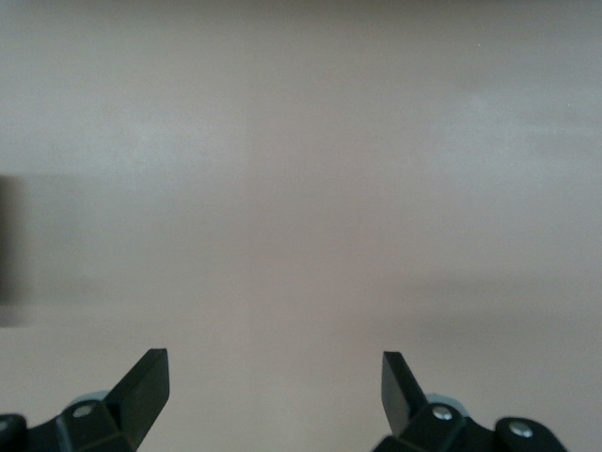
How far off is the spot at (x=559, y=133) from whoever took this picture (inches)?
22 inches
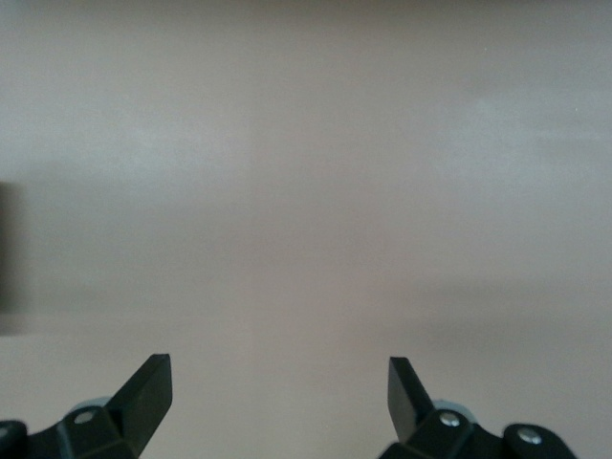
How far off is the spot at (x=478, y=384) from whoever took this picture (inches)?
24 inches
